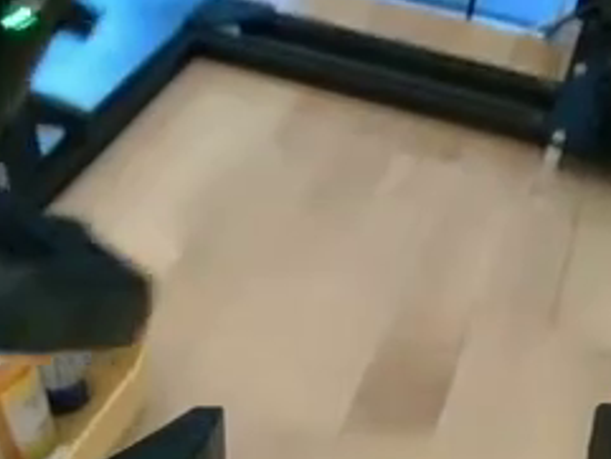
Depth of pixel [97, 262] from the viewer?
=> 7.8in
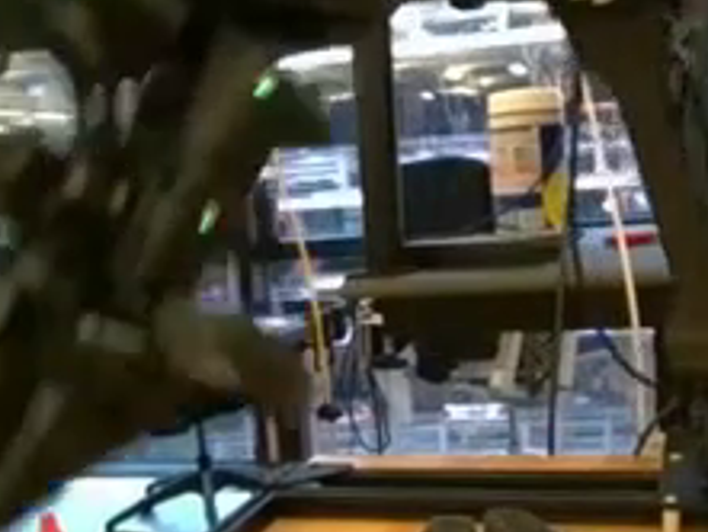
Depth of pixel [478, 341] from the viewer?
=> 45.9in
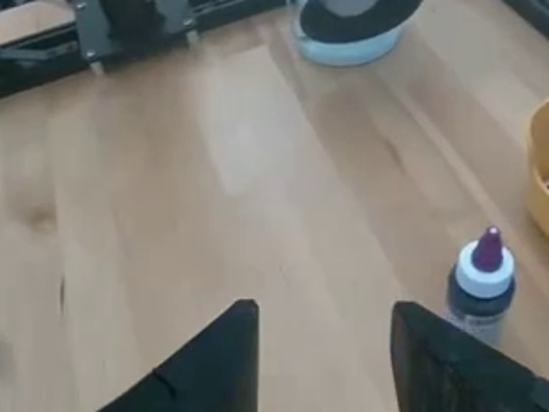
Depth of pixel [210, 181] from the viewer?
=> 19.5in
